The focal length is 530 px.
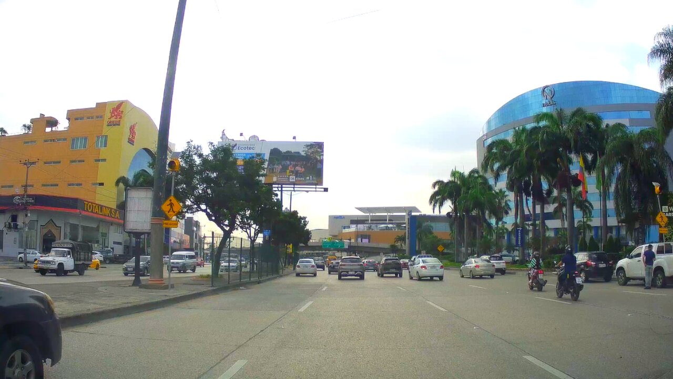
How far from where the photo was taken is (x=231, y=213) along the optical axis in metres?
29.0

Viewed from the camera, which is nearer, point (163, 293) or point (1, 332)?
point (1, 332)

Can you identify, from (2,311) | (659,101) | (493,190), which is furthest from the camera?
(493,190)

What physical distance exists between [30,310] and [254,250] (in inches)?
1204

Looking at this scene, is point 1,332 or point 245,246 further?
point 245,246

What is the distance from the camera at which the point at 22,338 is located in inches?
223

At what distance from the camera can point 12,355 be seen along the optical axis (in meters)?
5.42

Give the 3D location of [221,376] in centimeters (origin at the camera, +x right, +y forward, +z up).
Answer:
(-157, 723, -253)

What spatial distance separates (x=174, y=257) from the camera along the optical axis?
45.0m

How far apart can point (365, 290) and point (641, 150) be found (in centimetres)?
2450

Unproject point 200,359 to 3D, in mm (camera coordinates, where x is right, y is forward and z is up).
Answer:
(-2103, 8227, -2632)

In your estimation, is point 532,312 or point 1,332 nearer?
point 1,332

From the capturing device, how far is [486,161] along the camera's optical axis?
61.1 metres

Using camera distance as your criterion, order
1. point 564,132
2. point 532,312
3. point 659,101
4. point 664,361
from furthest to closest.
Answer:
point 564,132 > point 659,101 > point 532,312 > point 664,361

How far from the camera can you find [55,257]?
32531mm

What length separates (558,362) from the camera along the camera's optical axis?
808 cm

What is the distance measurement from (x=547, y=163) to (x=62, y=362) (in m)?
47.5

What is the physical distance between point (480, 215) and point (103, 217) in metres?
51.4

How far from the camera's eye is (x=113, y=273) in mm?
39500

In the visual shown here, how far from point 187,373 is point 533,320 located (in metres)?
8.66

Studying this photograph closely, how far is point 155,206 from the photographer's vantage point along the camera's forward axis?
2100 cm

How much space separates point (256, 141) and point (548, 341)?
50319 mm

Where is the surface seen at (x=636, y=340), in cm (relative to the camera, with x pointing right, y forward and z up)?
(552, 977, -277)
